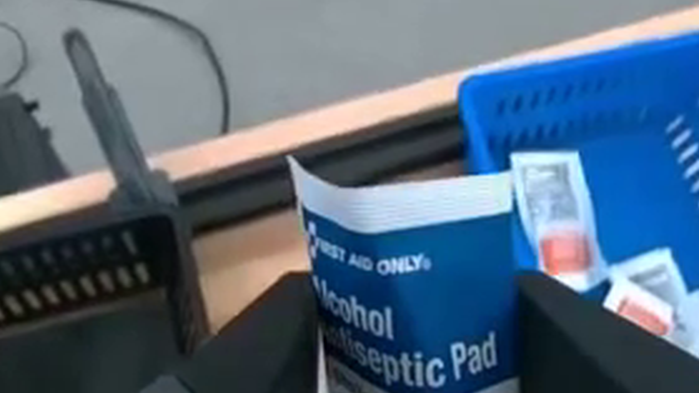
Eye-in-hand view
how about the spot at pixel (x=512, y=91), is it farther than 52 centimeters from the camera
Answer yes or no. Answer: No
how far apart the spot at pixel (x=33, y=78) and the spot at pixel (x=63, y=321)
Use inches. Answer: 42.5 inches
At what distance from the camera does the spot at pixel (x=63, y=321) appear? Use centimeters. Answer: 30.8 centimeters
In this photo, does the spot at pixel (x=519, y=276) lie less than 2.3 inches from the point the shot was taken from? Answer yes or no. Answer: No
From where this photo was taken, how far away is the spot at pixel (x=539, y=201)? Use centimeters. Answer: 33.8 centimeters
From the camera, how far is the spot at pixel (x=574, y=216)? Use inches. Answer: 13.2 inches
